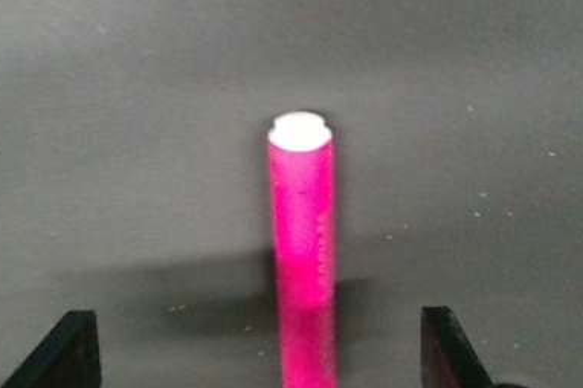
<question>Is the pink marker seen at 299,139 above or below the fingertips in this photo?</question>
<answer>The pink marker seen at 299,139 appears above the fingertips in the photo.</answer>
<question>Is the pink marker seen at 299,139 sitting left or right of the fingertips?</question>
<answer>To reach the pink marker seen at 299,139, the hand has to go right.</answer>
